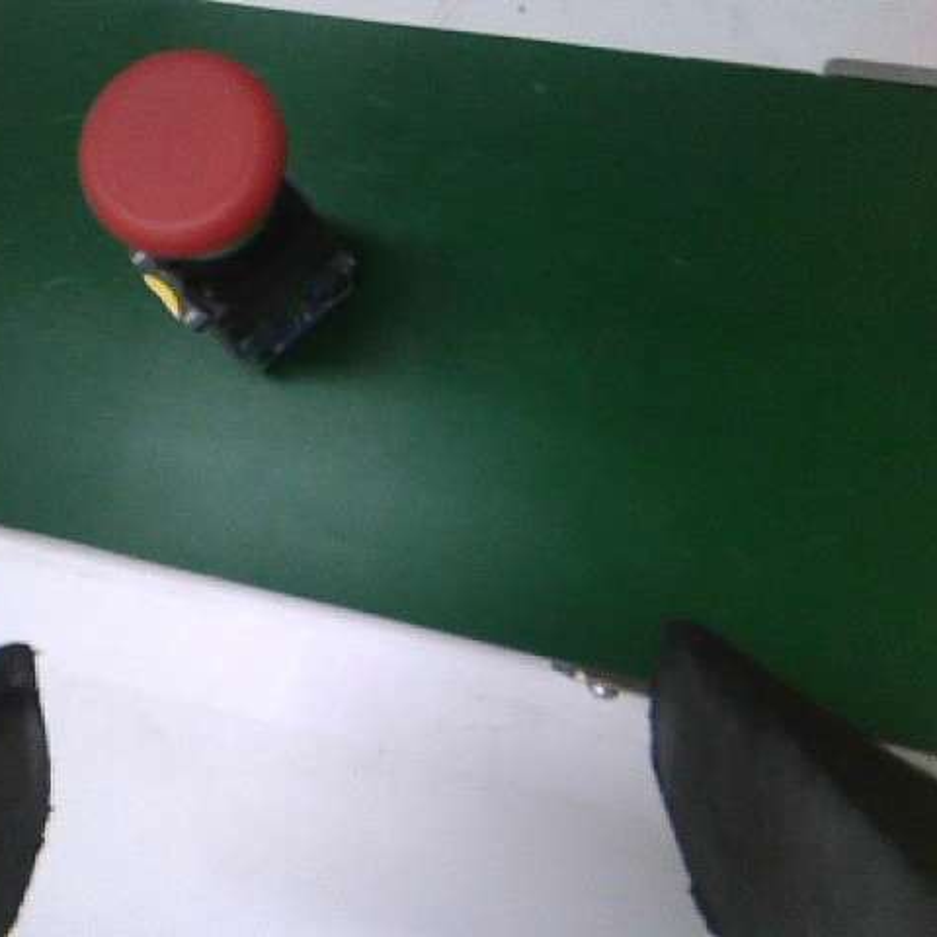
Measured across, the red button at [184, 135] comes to 3.5cm.
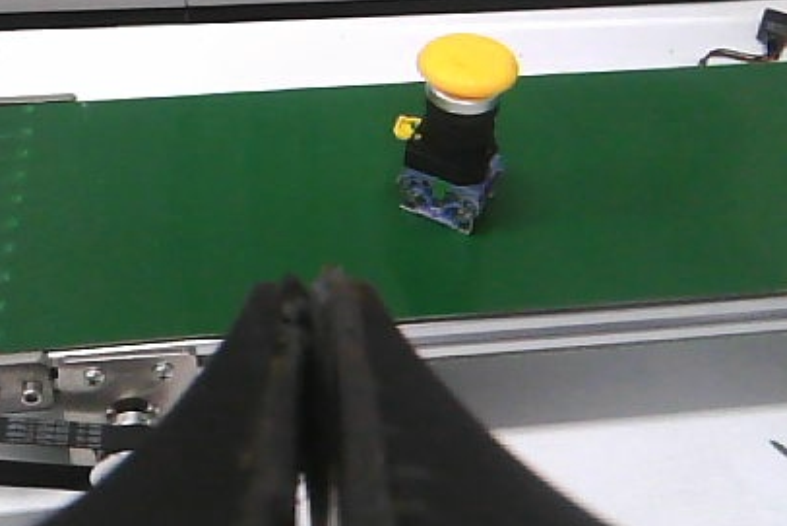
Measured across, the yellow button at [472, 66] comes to 3.7cm.
